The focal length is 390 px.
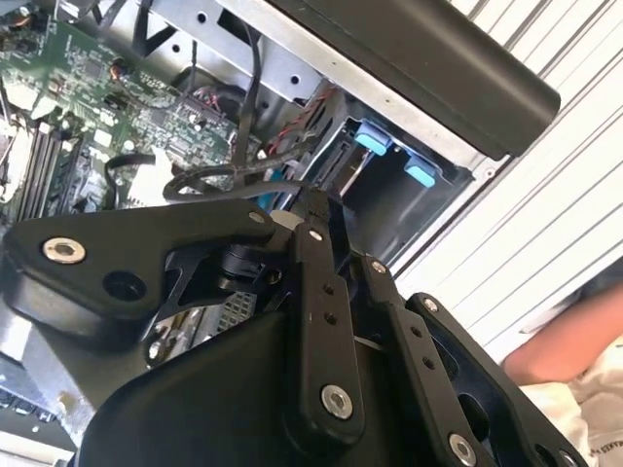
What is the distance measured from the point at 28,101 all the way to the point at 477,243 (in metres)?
0.441

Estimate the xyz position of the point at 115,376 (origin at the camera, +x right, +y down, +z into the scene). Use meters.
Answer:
(-0.033, 0.024, 0.065)

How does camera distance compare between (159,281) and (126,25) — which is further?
(126,25)

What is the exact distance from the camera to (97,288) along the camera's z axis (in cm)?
6.5

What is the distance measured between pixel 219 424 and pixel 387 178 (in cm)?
24.7

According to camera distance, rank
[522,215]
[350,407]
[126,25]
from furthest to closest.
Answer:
[522,215]
[126,25]
[350,407]

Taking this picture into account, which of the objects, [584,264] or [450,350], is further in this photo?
[584,264]

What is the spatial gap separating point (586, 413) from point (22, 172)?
2.644 feet

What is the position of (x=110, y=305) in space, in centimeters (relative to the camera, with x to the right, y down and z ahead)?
(-3.3, 1.2, 6.4)

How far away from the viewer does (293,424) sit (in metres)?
0.062

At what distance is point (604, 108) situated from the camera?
32.9 cm

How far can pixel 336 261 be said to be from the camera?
0.453 feet

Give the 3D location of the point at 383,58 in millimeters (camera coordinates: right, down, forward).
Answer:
(29, -70, 155)

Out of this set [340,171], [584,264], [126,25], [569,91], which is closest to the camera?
[340,171]

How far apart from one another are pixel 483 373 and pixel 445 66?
119 mm

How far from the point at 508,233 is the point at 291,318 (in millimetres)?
382

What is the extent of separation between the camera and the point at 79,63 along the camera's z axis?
30.2cm

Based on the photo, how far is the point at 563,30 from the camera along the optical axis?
0.300m

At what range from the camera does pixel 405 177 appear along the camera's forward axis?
0.868 ft

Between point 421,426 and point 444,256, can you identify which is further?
point 444,256

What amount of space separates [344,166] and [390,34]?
0.228 feet

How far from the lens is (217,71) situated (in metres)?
0.313

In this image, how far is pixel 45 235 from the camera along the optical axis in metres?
0.068
